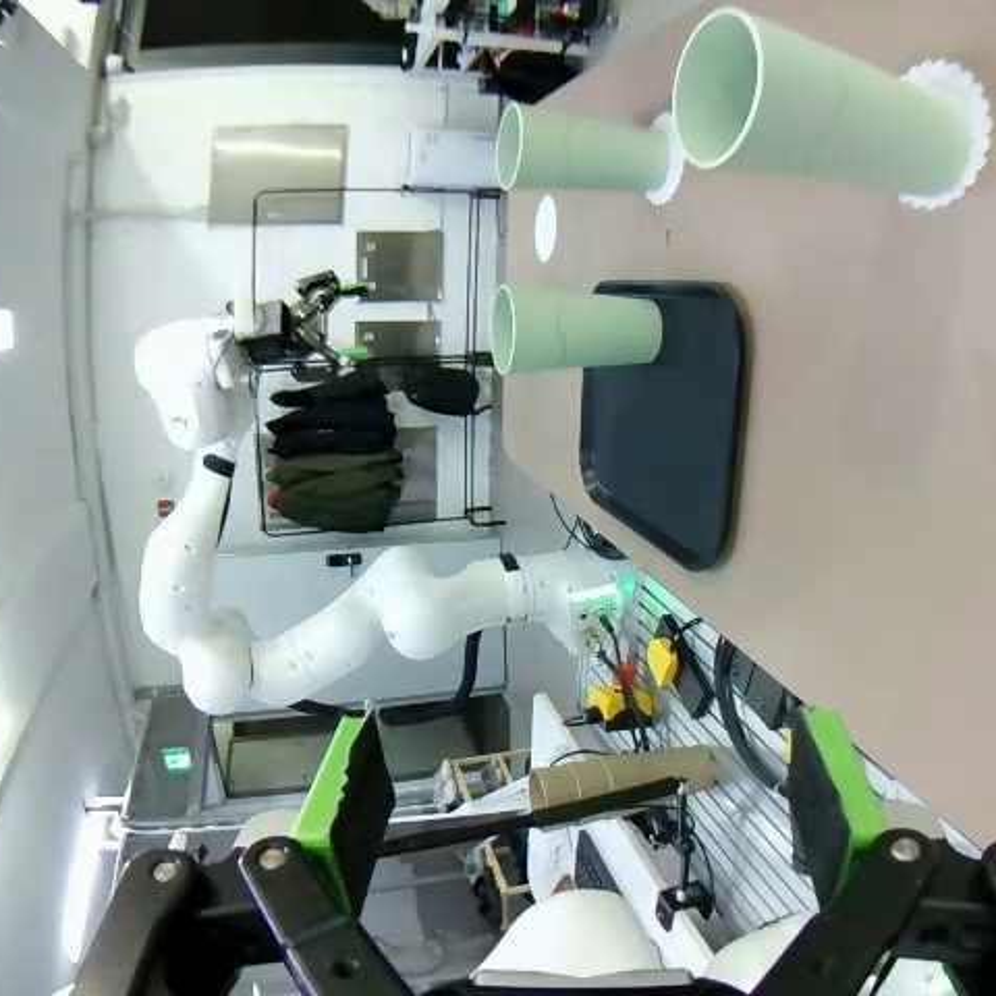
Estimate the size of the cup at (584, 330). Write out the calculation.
True size ~ 16.8 cm
Opposite edges: (492, 330), (660, 330)
Size in pixels = 660 - 492 = 168 px
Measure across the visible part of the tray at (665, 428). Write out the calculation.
True size ~ 26.3 cm
Opposite edges: (652, 541), (673, 283)
Size in pixels = sqrt((673 - 652)**2 + (541 - 283)**2) = 259 px
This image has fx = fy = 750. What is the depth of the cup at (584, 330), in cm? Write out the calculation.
Depth = focal length * true size / size in pixels = 750 * 16.8 / 168 = 75.0 cm
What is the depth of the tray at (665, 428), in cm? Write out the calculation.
Depth = focal length * true size / size in pixels = 750 * 26.3 / 259 = 76.2 cm
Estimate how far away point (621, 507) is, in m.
0.853
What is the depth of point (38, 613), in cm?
277.9
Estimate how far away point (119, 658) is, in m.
4.089
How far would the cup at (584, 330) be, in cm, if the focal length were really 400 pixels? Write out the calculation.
Depth = focal length * true size / size in pixels = 400 * 16.8 / 168 = 40.0 cm
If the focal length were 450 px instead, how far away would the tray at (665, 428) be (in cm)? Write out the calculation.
Depth = focal length * true size / size in pixels = 450 * 26.3 / 259 = 45.7 cm
